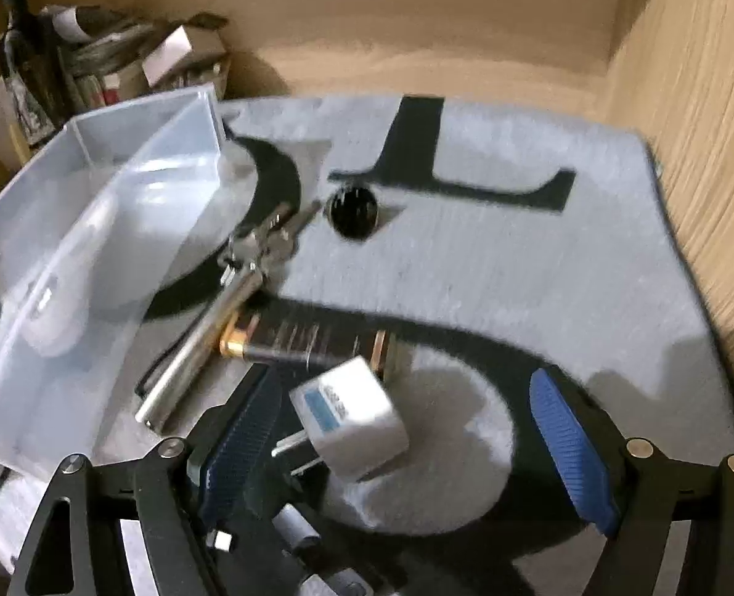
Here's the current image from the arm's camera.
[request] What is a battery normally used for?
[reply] Powering electronic devices.
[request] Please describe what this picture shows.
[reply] A gripper with blue pads is positioned over a grey cloth with black markings, on which lie a white plug adapter, a battery, a metallic tube-shaped object and a round black object, beside a translucent plastic container.
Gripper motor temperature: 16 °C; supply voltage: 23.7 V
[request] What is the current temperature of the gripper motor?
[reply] The gripper motor temperature is 16 °C.
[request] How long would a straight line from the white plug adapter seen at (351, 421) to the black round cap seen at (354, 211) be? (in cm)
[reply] 13.4 centimeters
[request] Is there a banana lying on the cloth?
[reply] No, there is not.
